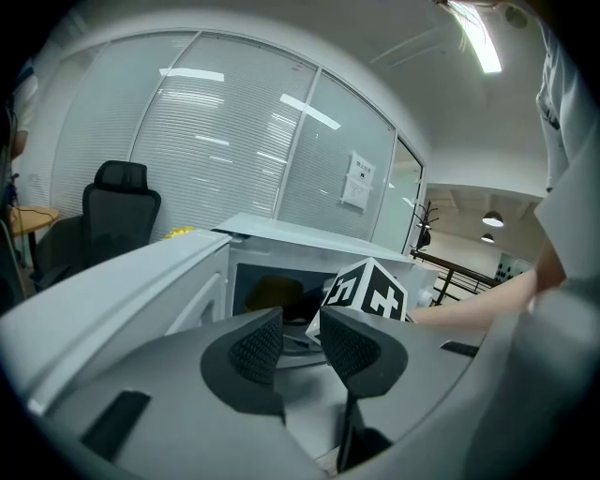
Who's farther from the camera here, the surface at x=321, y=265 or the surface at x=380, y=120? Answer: The surface at x=380, y=120
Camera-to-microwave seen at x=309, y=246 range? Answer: Around 6.4 in
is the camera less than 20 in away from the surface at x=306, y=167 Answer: No
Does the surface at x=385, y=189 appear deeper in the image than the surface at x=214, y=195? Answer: Yes
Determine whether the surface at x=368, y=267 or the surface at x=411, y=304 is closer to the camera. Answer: The surface at x=368, y=267
